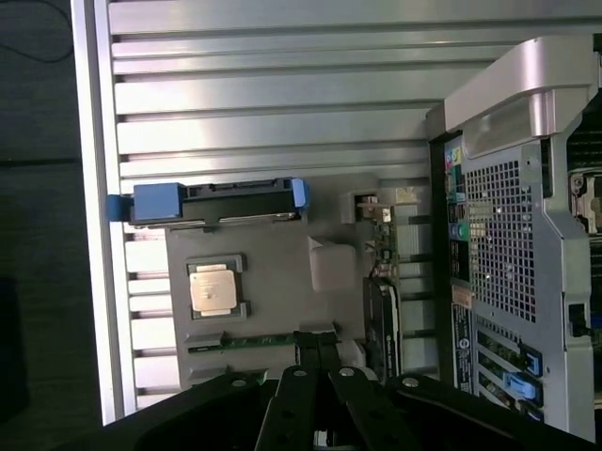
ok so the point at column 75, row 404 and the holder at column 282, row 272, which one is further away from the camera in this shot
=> The point at column 75, row 404
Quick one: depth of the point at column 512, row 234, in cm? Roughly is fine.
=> ~26 cm
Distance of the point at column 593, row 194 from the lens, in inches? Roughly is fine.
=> ~14 in
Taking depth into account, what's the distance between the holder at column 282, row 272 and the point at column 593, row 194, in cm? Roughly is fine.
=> ~32 cm
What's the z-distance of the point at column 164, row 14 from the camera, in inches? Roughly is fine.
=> ~15 in
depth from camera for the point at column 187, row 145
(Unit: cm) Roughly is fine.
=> ~37 cm
